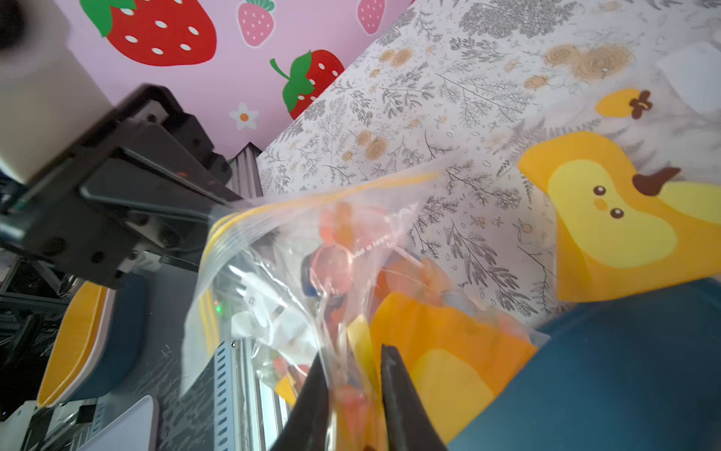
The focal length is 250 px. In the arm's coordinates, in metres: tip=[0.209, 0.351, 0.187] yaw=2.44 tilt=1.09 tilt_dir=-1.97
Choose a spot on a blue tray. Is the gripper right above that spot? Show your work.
Blue tray: pixel (619, 386)
Going straight down, the gripper lands at: (453, 378)
Offset right in the picture ≈ 0.110 m
Offset up in the picture ≈ -0.005 m
Picture right, in the arm's axes = (cos(yaw), sin(yaw)) = (cos(2.44), sin(2.44)) = (-0.764, 0.645)
Picture up, in the arm's axes = (-sin(yaw), cos(yaw)) = (-0.645, -0.764)
Move = offset right × picture right + offset up × picture up = 0.110 × (-0.764, 0.645) + (-0.005) × (-0.645, -0.764) = (-0.081, 0.075) m
Target = tip + move = (0.209, 0.351) + (-0.081, 0.075) = (0.128, 0.426) m
Length of the move = √((-0.081)² + 0.075²) = 0.110 m
Lined up (within 0.02 m)? 0.110 ≥ 0.02, so no
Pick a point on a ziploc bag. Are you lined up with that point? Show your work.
Ziploc bag: pixel (619, 154)
Going straight down, the gripper lands at: (453, 378)
Offset right in the picture ≈ 0.162 m
Offset up in the picture ≈ 0.140 m
Picture right, in the arm's axes = (cos(yaw), sin(yaw)) = (cos(2.44), sin(2.44)) = (-0.764, 0.645)
Picture up, in the arm's axes = (-sin(yaw), cos(yaw)) = (-0.645, -0.764)
Move = offset right × picture right + offset up × picture up = 0.162 × (-0.764, 0.645) + 0.140 × (-0.645, -0.764) = (-0.214, -0.002) m
Target = tip + move = (0.209, 0.351) + (-0.214, -0.002) = (-0.005, 0.349) m
Length of the move = √((-0.214)² + (-0.002)²) = 0.214 m
Lined up (within 0.02 m)? 0.214 ≥ 0.02, so no
